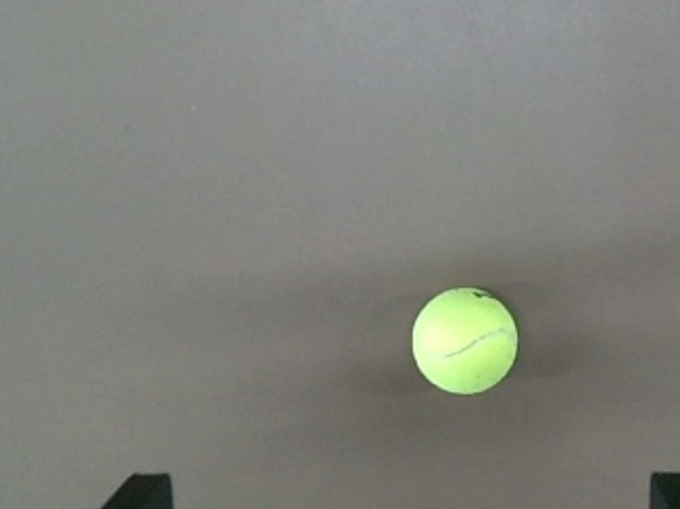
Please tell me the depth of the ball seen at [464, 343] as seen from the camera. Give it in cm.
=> around 52.8 cm
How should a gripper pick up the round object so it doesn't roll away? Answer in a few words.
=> Grip both sides evenly and gently.
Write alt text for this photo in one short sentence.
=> A yellow-green tennis ball sits on a plain grey surface.
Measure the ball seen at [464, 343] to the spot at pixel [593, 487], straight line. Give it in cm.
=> around 15.7 cm
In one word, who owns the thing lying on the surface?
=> Unknown
